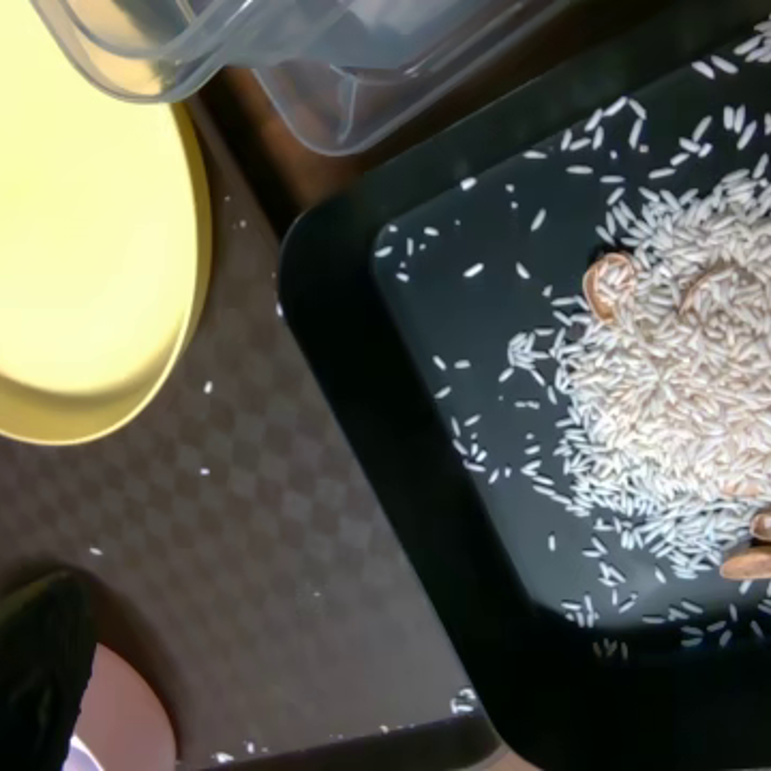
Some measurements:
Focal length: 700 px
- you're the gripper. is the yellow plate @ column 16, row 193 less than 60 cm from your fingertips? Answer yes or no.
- Yes
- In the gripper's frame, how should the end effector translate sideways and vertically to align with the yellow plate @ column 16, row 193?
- Left 16.0 cm, then up 2.7 cm
